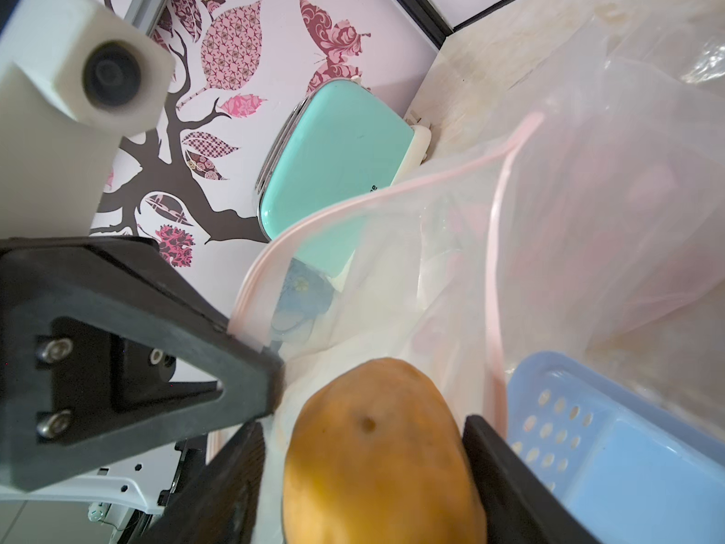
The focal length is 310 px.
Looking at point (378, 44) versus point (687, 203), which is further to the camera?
point (378, 44)

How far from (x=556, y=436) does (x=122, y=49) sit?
0.824 feet

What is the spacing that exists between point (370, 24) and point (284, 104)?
0.226 meters

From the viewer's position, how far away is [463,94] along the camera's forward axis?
1.542ft

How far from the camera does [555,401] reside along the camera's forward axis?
16.6 centimetres

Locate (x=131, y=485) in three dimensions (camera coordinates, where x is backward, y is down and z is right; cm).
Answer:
(-32.3, 20.5, -23.8)

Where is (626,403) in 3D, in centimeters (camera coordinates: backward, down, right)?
(-12.6, 4.9, 10.7)

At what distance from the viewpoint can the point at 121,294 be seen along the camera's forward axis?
92mm

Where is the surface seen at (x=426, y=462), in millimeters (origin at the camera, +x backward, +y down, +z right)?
(-75, 42, 15)

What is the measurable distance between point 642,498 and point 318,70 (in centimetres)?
67.4

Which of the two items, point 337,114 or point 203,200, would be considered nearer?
point 337,114

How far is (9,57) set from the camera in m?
0.080

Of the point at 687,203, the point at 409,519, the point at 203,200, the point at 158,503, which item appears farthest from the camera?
the point at 203,200

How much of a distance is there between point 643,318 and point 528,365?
0.099m

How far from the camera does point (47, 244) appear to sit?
9.8 centimetres

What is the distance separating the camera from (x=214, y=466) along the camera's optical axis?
0.076m

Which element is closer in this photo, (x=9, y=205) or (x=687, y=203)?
(x=9, y=205)

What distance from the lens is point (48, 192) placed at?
10.3cm

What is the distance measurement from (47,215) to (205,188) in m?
0.518

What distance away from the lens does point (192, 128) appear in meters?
0.536

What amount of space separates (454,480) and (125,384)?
0.113 meters

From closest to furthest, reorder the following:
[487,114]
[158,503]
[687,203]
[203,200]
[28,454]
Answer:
[28,454] < [687,203] < [158,503] < [487,114] < [203,200]

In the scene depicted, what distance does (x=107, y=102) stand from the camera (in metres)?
0.099
